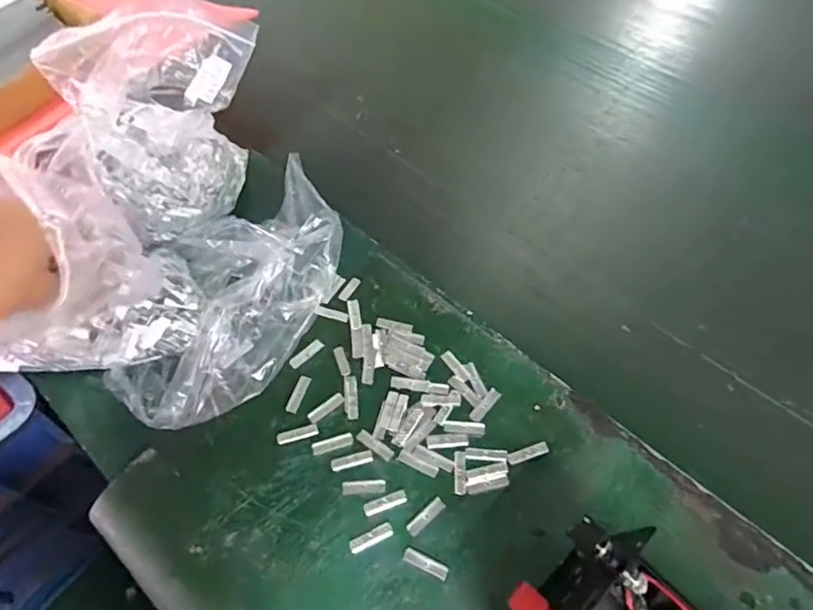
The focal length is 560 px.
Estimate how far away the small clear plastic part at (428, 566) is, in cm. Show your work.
Opposite edges: (404, 552), (447, 574)
Physical span ≈ 3.3 cm
Apparent span = √((447 - 404)² + (574 - 552)²) = 48 px
Depth = focal length × physical span / apparent span = 560 × 3.3 / 48 = 38.5 cm
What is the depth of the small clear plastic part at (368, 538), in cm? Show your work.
Opposite edges: (350, 550), (392, 527)
Physical span ≈ 3.3 cm
Apparent span = √((392 - 350)² + (550 - 527)²) = 48 px
Depth = focal length × physical span / apparent span = 560 × 3.3 / 48 = 38.5 cm
